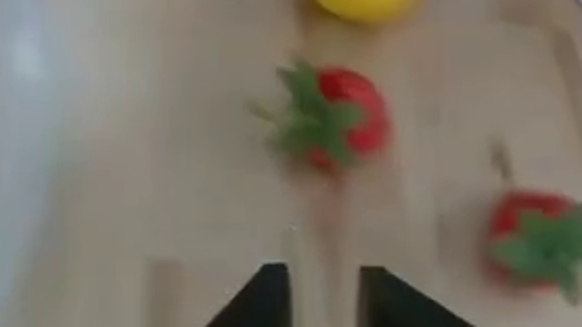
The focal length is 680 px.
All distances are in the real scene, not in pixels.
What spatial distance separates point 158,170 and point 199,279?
0.04 m

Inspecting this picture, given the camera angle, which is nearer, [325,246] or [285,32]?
[325,246]

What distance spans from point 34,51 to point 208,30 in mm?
63

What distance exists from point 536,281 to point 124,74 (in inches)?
6.15

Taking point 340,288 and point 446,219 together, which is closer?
point 340,288

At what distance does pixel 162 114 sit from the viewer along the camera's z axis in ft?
0.78

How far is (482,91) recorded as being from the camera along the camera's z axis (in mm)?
272

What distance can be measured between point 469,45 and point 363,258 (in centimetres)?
11.0

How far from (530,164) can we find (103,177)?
0.16m

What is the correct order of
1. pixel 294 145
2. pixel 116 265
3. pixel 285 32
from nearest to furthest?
pixel 116 265 < pixel 294 145 < pixel 285 32

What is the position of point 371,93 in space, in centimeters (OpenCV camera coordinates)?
(2.6, -2.3, 22.4)

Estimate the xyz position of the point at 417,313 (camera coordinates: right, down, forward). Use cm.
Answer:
(1.6, 1.9, 8.8)

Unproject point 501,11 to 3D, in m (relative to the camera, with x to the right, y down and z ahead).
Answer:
(0.090, -0.065, 0.297)

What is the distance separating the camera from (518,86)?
0.28m

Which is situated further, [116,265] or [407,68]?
[407,68]

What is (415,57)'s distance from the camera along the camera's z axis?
27.3cm

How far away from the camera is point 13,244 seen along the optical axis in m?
0.20

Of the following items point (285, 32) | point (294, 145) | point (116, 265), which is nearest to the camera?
point (116, 265)

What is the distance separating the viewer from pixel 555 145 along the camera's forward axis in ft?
0.88

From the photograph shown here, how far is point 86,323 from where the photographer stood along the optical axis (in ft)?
0.64

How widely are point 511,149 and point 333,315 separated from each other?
0.10m

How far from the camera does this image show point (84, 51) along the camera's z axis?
24.2 cm

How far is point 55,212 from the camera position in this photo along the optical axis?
211 millimetres
